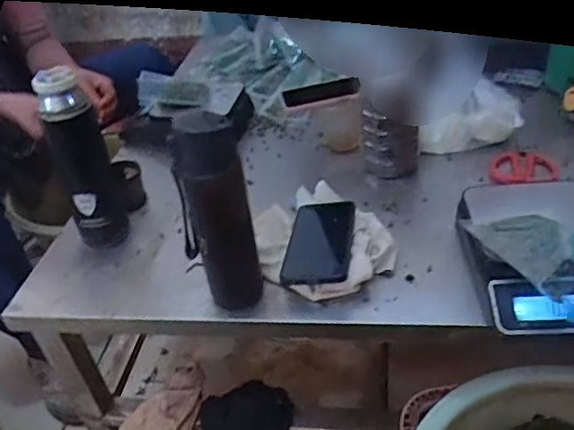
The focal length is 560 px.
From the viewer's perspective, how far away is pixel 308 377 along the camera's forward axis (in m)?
1.069

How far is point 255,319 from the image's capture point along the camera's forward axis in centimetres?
62.4

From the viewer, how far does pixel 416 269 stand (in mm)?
652

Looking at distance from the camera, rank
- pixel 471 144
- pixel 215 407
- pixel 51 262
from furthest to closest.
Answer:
pixel 471 144, pixel 215 407, pixel 51 262

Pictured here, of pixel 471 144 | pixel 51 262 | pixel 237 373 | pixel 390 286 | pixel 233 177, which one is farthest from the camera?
pixel 237 373

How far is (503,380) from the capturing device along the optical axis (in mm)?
668

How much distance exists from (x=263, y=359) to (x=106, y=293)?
472 millimetres

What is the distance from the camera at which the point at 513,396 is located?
66.5cm

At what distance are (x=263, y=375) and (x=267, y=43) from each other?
2.128 ft

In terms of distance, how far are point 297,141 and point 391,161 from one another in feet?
0.522

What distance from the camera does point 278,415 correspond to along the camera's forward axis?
77.4 cm

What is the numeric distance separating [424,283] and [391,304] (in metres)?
0.051

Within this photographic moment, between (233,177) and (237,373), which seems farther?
(237,373)

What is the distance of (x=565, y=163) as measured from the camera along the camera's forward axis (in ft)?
3.076

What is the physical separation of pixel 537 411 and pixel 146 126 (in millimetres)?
761

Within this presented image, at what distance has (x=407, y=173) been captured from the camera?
83.1 centimetres

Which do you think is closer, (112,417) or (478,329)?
(478,329)

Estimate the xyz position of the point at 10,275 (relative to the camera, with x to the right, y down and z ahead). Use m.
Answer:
(-0.457, 0.100, 0.926)

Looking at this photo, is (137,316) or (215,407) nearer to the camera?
(137,316)

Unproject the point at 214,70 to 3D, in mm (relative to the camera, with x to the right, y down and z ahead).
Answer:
(-143, -287, 1107)

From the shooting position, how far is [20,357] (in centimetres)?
109.0

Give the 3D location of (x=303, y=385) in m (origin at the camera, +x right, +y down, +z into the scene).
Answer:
(0.031, 0.329, 1.075)

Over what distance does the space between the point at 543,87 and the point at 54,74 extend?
35.71 inches
